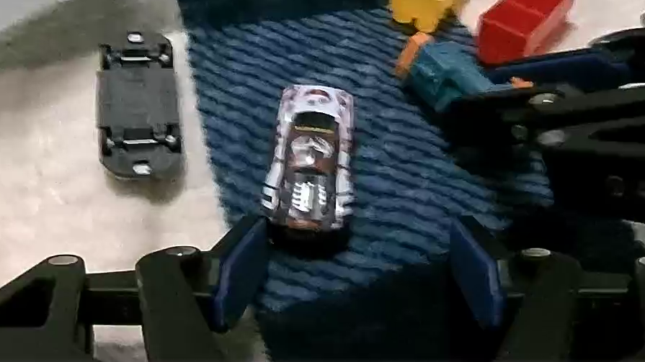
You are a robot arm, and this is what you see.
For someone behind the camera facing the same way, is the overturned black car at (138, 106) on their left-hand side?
yes
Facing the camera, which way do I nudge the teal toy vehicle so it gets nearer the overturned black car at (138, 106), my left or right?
right
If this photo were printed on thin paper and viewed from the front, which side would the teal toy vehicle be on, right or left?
right
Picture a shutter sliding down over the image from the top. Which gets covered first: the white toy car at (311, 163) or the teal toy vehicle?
the teal toy vehicle
